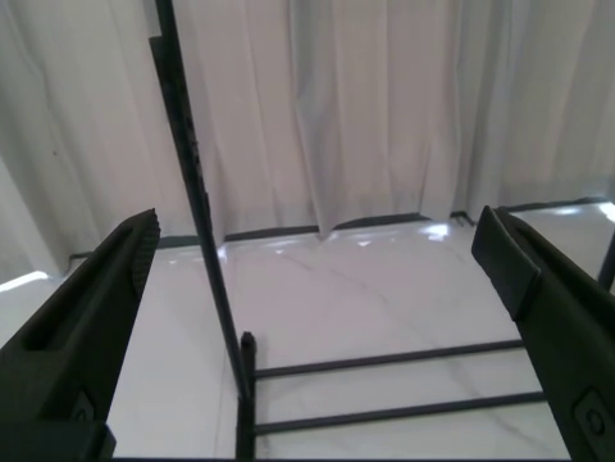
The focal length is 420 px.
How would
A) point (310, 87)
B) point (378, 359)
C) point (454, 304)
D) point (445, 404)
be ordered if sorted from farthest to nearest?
point (310, 87), point (454, 304), point (378, 359), point (445, 404)

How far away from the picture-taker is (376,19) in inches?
47.13

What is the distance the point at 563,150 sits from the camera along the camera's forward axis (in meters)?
1.426

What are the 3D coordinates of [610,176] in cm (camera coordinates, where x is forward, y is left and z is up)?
(146.6, -104.0, 18.7)

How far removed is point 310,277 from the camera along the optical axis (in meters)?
1.287

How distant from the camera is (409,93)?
1319 mm

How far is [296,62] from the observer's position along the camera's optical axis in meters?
1.219

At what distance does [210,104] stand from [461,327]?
0.962 meters

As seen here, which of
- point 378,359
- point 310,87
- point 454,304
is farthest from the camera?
point 310,87

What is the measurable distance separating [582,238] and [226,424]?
4.059 feet

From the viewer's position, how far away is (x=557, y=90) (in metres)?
1.315

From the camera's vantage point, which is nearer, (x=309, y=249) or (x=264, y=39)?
(x=264, y=39)

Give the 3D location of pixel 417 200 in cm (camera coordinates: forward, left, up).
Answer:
(148.4, -38.4, 10.5)

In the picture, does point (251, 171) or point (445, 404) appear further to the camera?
point (251, 171)

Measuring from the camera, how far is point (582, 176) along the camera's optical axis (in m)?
1.483

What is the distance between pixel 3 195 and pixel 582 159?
1.892 metres

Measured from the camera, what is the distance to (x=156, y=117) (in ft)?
4.034

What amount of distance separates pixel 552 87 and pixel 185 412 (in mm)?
1391

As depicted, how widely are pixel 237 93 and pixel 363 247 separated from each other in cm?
64.3

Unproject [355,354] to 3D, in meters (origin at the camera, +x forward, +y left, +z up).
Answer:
(1.011, -0.116, -0.301)

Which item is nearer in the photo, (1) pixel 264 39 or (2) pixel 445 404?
(2) pixel 445 404

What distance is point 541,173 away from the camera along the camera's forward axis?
1464 millimetres

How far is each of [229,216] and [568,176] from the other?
1189mm
